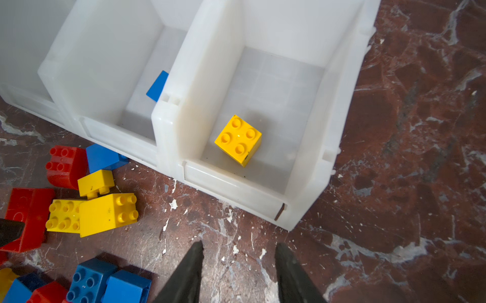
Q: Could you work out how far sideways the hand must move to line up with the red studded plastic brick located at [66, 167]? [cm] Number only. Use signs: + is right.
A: -19.5
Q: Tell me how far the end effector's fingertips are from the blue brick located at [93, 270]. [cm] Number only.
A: 17.9
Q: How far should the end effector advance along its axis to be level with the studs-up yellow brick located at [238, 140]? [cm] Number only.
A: 8.2
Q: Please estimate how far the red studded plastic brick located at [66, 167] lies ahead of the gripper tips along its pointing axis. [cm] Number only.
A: 11.1
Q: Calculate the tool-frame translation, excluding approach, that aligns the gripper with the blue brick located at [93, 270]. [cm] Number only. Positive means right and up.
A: -14.5, -9.4
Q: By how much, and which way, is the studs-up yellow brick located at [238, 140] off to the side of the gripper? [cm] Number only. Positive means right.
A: 0.4
